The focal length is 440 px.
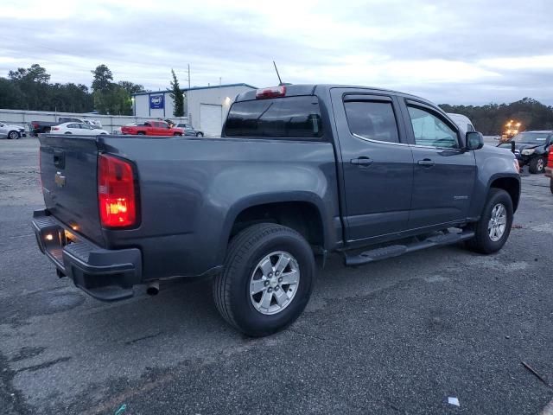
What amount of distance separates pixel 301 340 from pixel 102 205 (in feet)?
5.65

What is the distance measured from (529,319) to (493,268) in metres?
1.43

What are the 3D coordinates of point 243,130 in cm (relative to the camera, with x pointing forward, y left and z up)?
(467, 35, 82)

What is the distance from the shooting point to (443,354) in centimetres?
311

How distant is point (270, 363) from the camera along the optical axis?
2.97m

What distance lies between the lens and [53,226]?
11.3 feet

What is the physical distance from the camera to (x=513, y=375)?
9.46ft

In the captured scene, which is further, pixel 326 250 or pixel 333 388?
pixel 326 250

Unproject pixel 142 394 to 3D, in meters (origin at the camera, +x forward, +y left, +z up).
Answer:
(2.60, 0.80, -1.11)

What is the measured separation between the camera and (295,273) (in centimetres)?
339

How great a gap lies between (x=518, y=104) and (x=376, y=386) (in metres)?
88.2

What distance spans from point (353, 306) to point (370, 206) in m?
0.91

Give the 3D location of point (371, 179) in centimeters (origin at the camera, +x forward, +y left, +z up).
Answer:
(387, -84, 25)

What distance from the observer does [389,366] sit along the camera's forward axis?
2.95m

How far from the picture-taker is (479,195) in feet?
16.8

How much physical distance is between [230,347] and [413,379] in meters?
1.26

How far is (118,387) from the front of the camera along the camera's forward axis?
8.72 ft

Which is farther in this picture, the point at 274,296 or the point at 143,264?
the point at 274,296

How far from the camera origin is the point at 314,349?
3.15 metres

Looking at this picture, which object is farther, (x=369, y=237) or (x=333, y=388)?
(x=369, y=237)

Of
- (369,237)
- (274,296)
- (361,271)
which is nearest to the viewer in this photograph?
(274,296)

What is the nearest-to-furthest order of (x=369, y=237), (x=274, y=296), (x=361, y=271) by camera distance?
(x=274, y=296) → (x=369, y=237) → (x=361, y=271)

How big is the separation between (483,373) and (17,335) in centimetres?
329
